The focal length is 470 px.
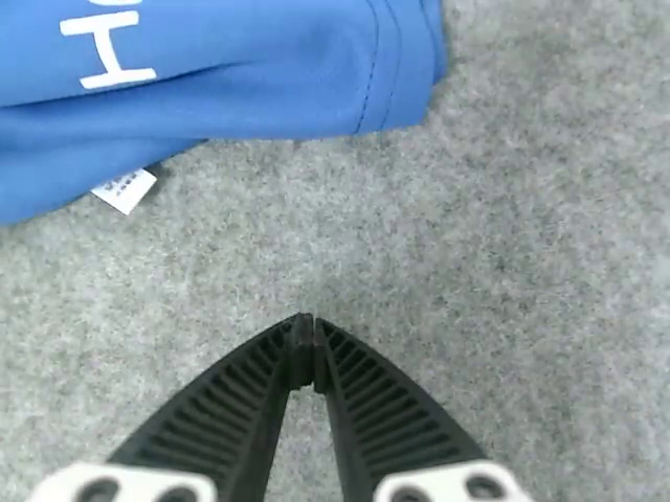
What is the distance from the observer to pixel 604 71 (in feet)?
0.474

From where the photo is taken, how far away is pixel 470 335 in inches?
5.40

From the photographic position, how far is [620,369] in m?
0.135

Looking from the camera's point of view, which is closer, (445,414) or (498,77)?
(445,414)

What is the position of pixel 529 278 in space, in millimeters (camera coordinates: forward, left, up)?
(139, -54, -8)

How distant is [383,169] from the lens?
14.3 cm

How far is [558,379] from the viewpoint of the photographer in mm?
135

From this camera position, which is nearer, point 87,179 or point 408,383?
point 408,383

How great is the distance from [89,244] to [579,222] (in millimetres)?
146

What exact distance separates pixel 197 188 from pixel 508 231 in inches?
3.71

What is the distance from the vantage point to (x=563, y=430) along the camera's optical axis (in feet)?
0.440

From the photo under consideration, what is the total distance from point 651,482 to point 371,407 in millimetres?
96

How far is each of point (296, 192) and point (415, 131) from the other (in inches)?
1.60

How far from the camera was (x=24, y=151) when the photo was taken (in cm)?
13.2

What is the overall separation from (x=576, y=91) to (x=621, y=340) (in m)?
0.075

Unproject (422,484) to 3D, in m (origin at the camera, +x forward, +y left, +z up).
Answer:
(0.073, -0.012, -0.036)

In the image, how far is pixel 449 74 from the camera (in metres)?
0.145

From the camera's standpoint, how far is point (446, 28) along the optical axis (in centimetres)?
14.7

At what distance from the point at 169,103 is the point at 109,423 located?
0.303ft

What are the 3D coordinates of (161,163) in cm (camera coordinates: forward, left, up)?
(14.4, 5.6, 2.7)

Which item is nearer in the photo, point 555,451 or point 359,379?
point 359,379
